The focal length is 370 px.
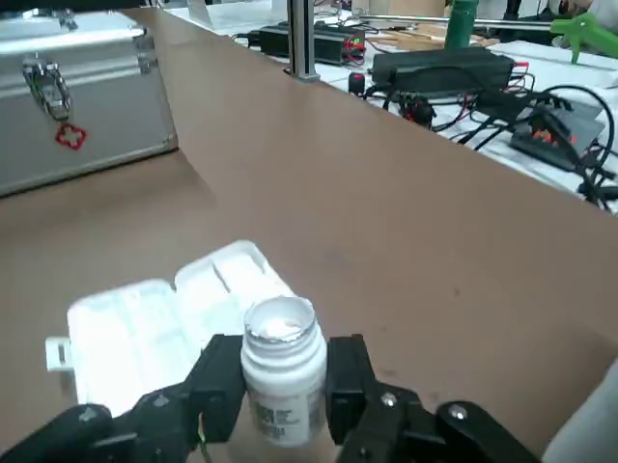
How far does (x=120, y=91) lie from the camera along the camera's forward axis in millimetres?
445

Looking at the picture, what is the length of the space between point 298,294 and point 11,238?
0.312m

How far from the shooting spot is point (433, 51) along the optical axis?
2.404 ft

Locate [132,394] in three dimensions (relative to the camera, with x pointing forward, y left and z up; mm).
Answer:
(234, 113, -101)

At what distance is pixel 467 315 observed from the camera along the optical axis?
301 mm

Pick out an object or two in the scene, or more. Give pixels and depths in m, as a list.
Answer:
- medicine box [164,313]: 0.288 m
- medicine bottle [280,351]: 0.116 m

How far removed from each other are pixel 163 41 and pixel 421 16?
74.5cm

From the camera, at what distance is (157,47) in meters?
1.001

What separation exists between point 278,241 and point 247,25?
1.149 metres

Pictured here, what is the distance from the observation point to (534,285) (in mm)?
326

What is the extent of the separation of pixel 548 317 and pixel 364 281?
0.150 metres

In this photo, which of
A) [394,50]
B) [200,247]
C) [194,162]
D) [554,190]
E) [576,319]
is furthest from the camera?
[394,50]

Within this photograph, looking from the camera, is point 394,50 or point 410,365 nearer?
point 410,365

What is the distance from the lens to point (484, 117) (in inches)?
24.42

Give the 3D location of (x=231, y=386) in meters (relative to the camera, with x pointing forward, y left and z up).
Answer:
(0.114, 0.025, -0.046)

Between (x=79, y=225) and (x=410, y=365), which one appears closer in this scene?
(x=410, y=365)

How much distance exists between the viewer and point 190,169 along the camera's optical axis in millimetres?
491

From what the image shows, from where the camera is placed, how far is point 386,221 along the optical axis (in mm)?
399
